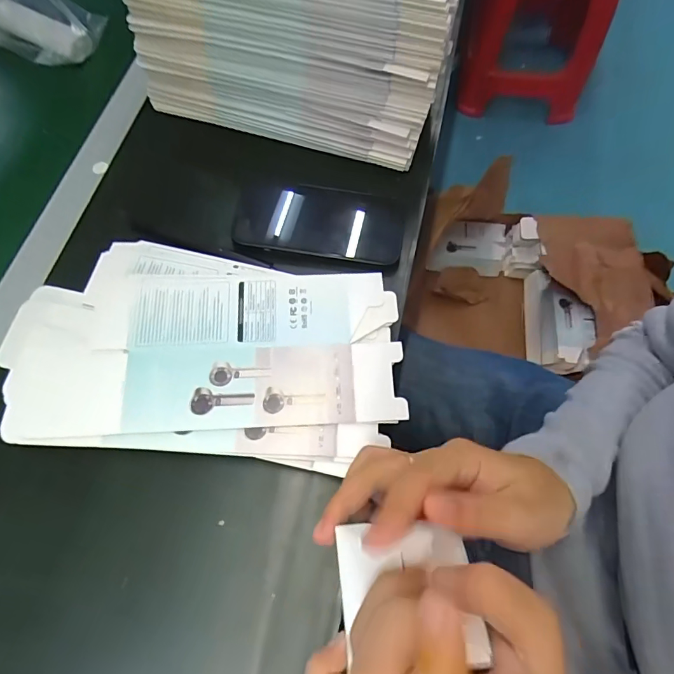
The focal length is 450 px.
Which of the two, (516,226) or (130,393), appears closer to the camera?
(130,393)

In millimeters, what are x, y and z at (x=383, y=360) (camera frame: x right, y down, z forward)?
(34, 17, 326)

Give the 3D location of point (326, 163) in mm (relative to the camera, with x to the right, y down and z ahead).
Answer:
(-11, -175, 450)

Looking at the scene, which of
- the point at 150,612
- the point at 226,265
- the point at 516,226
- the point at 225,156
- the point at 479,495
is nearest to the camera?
the point at 479,495

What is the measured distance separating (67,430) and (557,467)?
316 millimetres

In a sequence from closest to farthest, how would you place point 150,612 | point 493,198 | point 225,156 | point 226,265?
point 150,612 < point 226,265 < point 225,156 < point 493,198

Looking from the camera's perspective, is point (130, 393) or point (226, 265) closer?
point (130, 393)

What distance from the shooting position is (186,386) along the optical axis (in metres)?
0.317

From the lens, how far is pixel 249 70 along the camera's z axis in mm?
399

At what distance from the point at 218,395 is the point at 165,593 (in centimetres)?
13.8

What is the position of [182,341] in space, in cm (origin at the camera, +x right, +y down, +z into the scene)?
(-11.4, 0.4, 32.9)

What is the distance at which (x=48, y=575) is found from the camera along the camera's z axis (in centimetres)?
29.5

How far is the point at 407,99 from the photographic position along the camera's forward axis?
37.3 centimetres

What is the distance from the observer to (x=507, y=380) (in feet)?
1.634

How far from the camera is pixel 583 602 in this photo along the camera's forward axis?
317mm

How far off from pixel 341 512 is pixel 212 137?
0.401 m

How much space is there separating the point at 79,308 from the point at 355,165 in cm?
27.9

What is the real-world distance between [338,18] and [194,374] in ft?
0.958

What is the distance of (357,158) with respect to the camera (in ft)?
1.413

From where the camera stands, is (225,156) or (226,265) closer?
(226,265)

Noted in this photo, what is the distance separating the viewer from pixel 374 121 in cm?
39.4

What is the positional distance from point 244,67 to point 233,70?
12mm

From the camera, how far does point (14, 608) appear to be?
0.946 ft
